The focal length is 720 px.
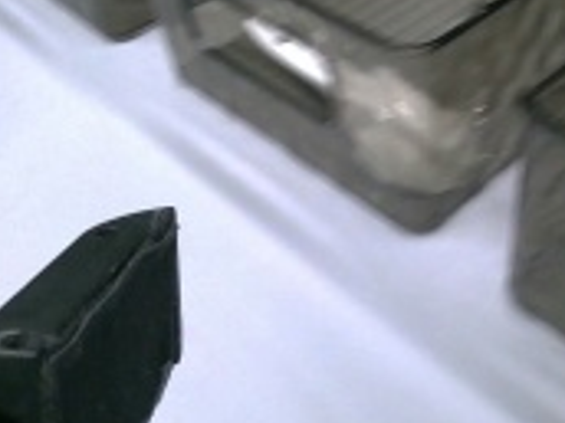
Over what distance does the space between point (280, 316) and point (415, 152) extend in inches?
2.63

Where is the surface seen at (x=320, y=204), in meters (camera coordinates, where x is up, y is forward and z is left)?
(0.002, 0.257, -0.014)

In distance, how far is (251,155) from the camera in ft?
0.919

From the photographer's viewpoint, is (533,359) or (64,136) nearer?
(533,359)

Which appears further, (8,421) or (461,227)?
(461,227)

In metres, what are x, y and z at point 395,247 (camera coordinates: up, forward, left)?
(-0.012, 0.238, -0.039)

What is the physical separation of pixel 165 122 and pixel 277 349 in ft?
0.402

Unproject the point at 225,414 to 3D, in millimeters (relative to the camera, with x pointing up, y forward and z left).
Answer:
(-58, 208, 16)

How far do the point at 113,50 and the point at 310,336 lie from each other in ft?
0.620

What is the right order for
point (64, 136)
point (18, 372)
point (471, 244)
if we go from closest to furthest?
point (18, 372)
point (471, 244)
point (64, 136)

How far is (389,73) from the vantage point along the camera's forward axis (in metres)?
0.196

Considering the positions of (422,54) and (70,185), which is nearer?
(422,54)

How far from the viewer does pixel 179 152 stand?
0.288m

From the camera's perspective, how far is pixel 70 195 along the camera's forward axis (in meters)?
0.280

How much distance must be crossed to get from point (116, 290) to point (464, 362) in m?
0.151

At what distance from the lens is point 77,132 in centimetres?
30.6

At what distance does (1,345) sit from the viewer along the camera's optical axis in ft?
0.216

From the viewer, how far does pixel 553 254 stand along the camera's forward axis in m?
0.186

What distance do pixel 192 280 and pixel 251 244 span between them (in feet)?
0.077

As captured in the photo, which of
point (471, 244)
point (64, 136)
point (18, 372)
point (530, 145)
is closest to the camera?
point (18, 372)

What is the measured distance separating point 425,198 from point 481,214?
0.085 feet

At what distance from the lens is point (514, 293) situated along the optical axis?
213mm

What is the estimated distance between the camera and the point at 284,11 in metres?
0.218
